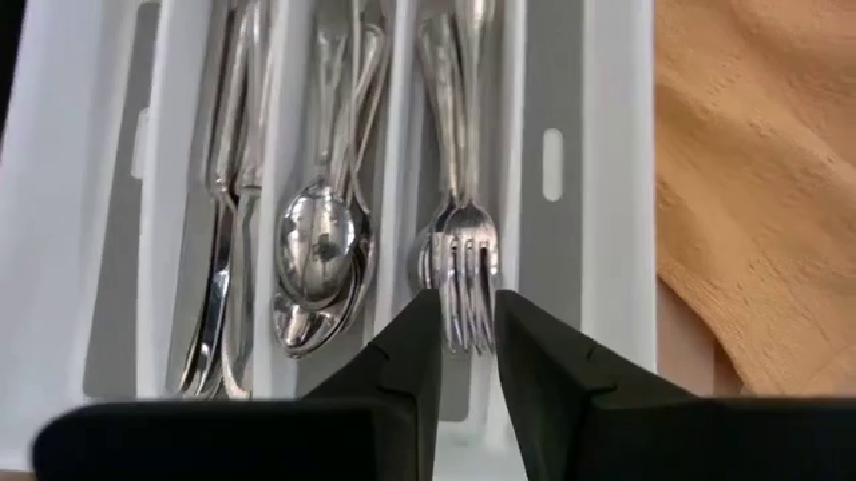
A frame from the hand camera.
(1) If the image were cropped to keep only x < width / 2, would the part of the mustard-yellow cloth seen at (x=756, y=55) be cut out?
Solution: yes
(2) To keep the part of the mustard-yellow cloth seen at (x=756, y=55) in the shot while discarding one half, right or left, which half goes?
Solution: left
